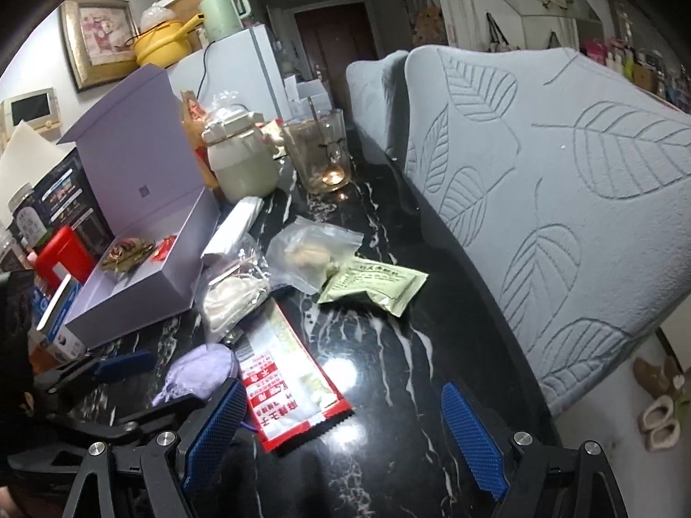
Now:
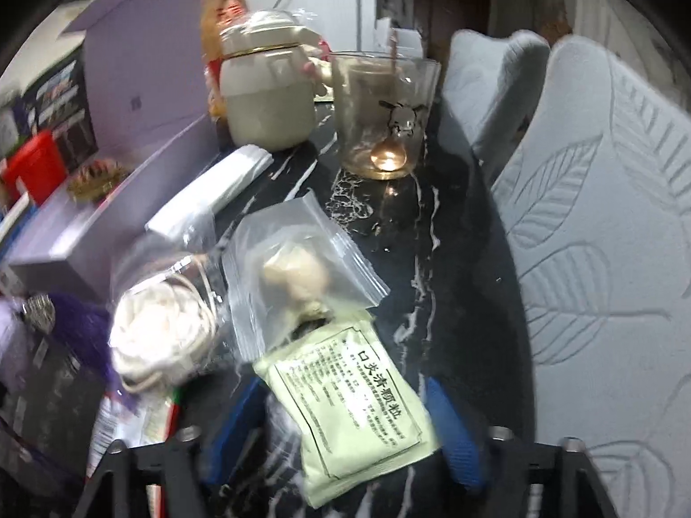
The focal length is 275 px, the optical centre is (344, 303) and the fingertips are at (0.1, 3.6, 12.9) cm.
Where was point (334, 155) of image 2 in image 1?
[298, 189]
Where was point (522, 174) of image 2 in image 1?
[417, 152]
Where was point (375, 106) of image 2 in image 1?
[316, 148]
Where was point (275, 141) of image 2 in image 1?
[259, 192]
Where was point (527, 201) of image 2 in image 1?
[426, 167]
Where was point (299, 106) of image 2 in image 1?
[267, 164]
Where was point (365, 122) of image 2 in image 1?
[311, 162]
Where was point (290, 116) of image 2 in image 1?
[263, 173]
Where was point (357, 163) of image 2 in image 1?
[316, 186]
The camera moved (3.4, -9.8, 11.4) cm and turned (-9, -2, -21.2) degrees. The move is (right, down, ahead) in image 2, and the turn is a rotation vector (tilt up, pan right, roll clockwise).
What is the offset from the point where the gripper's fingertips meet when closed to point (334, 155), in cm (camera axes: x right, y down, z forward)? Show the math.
Match in image 1: (298, 189)
Lens distortion: significant, but it mostly cancels in the depth
Without the rotation = (298, 189) rotated by (9, 2, 21.2) degrees = (360, 127)
Disparity in y = 127 - 155 = -28 px
Pixels from centre = 127 - 303 = -176 px
Depth = (focal length × move down - pixels from centre × move ahead) / disparity = (275 × (-9.8) - (-176) × 11.4) / (-28) = (-2695 - (-2006.4)) / (-28) = -688.6 / (-28) = 24.6 cm
Right of the camera ≈ -1.1 cm
Down from the camera ≈ -14.8 cm
Offset = (right, down, depth) - fingertips = (-1.1, -14.8, 24.6) - (0.1, 3.6, 12.9) = (-1.2, -18.4, 11.7) cm
Between the fingers? no
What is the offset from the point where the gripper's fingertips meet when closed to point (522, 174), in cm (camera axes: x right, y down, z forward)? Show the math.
Match in image 1: (417, 152)
Lens distortion: too large to triangulate
Estimated depth ≈ 20.4 cm
Right of the camera ≈ 17.3 cm
Down from the camera ≈ -12.6 cm
Offset = (right, down, depth) - fingertips = (17.3, -12.6, 20.4) - (0.1, 3.6, 12.9) = (17.2, -16.2, 7.5) cm
Between the fingers? no
